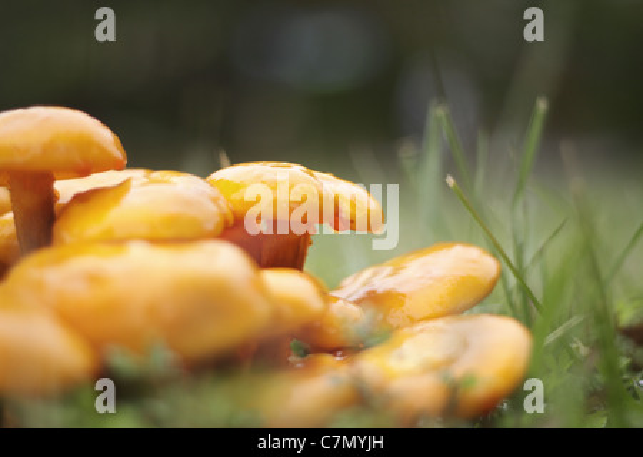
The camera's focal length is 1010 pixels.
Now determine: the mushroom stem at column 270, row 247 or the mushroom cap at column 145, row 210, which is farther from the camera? mushroom stem
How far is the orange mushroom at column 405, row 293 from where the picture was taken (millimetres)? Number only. 319
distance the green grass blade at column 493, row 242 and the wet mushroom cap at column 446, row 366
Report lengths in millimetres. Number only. 64
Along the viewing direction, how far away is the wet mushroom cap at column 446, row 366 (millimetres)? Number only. 273
